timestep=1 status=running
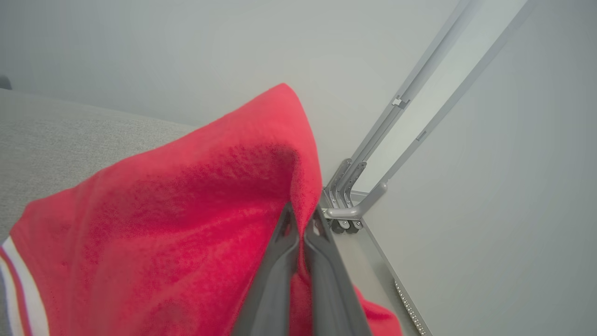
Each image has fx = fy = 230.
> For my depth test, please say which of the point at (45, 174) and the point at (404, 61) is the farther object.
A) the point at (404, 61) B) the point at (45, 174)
A
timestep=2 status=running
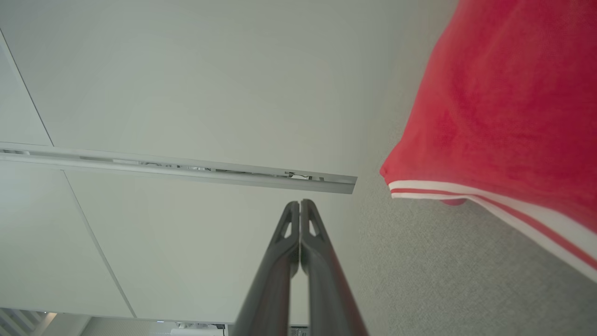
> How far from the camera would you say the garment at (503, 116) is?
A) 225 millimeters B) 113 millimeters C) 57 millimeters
B
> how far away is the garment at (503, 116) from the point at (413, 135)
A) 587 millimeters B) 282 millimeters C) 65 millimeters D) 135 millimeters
C
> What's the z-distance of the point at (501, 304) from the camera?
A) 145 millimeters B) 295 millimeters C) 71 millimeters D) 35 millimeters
A
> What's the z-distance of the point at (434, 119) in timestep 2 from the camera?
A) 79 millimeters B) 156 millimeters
B
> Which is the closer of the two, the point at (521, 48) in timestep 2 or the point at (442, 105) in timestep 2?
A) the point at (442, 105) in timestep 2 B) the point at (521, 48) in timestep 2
B
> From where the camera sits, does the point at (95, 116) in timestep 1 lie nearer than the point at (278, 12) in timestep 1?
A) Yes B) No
A
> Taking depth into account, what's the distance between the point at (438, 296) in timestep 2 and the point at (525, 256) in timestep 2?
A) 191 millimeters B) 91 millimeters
B
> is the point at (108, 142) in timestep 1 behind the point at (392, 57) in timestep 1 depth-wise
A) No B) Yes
A
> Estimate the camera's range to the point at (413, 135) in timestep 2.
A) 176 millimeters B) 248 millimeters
A
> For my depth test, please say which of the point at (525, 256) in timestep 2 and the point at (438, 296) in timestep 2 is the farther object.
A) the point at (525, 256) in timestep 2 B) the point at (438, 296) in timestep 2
B
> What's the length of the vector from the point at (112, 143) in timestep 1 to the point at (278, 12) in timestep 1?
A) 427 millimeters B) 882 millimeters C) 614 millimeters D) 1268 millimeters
A
